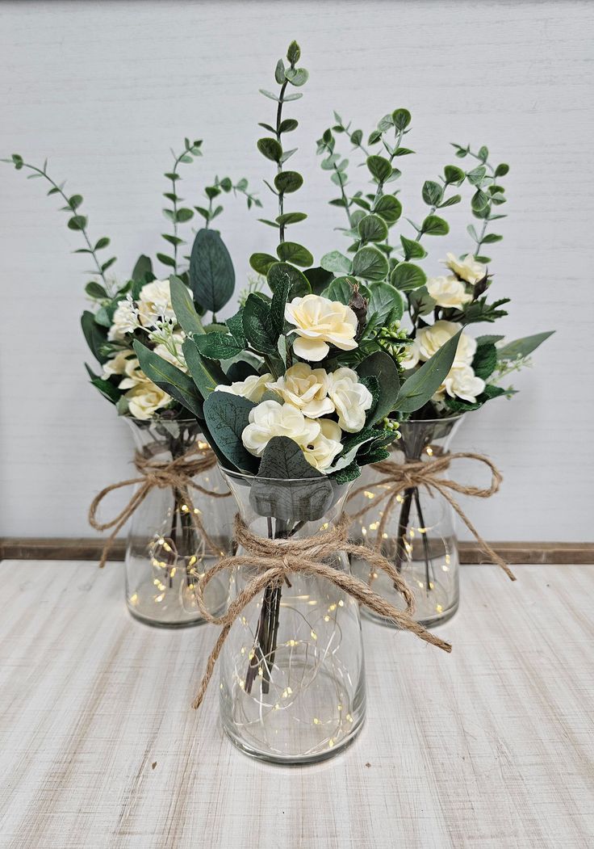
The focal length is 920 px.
Determine the length of the clear glass vase @ x=293, y=635.
Answer: 6.9 in
how far away is the clear glass vase @ x=293, y=635 from the camera in this shot
Answer: 22.5 in
Give me the width of the jute twine string @ x=304, y=563, please.
Answer: 4.6 in
3.1 in wide hole, the floral arrangement @ x=296, y=351 pass or not
Write 1 for yes and 0 for no.
Answer: 0
What's the distance from my viewpoint to the eucalyptus sprig @ x=280, y=159?
Answer: 21.6 in
Planning a pinch grasp on the clear glass vase @ x=293, y=635: how wide is it?
Answer: 3.3 in
How wide must the gripper open to fit around the green leaf @ x=211, y=271?
Answer: 1.2 in
Looking at this photo, is the jute twine string @ x=304, y=563 or the green leaf @ x=211, y=271 farther from where the picture was taken?
Answer: the green leaf
